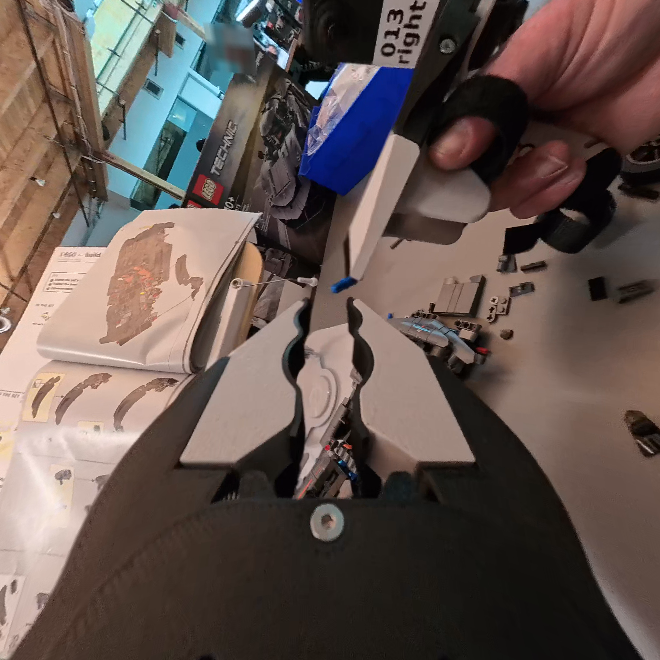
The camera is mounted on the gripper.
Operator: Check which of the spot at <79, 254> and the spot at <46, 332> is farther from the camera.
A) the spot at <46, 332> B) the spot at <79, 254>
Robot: B
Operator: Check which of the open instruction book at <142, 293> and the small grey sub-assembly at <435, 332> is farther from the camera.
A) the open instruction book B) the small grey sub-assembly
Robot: A
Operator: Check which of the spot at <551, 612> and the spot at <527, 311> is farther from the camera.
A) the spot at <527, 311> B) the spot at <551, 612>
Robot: A
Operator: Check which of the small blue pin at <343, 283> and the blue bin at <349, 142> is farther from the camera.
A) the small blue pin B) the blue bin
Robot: B
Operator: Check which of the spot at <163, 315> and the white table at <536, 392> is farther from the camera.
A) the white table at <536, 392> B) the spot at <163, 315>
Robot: B
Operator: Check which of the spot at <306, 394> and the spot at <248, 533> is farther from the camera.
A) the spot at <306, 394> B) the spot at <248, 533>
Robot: A
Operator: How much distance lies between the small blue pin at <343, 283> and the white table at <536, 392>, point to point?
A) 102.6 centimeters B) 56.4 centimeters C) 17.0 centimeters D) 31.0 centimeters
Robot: C
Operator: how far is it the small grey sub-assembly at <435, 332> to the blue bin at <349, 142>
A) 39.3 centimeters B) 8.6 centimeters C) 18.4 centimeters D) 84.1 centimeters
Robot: A
